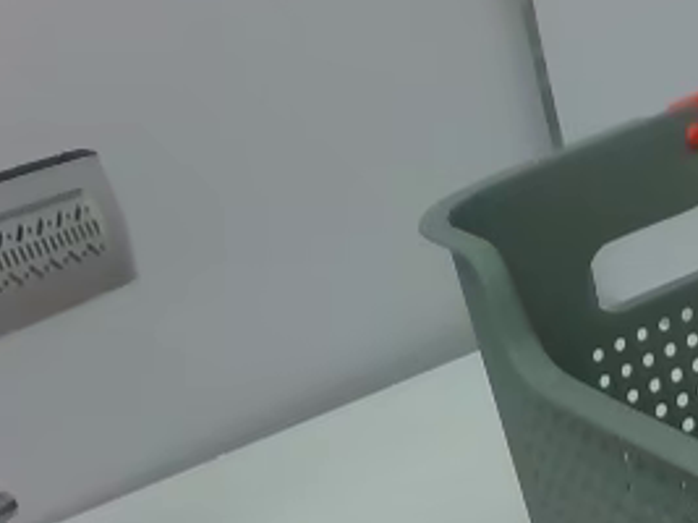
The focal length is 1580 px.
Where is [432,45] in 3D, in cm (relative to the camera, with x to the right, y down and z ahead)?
(4.9, -12.6, 93.0)

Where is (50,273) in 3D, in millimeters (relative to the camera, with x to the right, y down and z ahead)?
(-88, 4, 474)

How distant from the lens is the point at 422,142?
36.97 inches

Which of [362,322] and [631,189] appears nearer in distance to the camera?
[631,189]

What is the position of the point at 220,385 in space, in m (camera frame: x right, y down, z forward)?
(-0.074, 0.072, 0.918)

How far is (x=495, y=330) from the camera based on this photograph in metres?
0.472

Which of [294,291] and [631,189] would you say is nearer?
[631,189]

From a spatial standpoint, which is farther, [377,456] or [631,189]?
[377,456]

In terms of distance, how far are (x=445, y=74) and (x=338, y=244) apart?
0.119 metres

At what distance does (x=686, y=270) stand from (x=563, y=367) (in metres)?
0.348

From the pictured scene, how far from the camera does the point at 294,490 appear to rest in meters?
0.831

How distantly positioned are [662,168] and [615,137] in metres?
0.023

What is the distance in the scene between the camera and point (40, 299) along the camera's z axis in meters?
0.471

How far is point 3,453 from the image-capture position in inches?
34.57

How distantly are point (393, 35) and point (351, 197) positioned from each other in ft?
0.316

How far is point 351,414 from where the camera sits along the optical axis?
91.0cm

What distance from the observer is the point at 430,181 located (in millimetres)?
945

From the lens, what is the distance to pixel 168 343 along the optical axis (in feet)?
2.964

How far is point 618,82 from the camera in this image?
89.1cm

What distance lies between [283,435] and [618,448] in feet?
1.638

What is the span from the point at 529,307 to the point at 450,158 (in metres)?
0.398
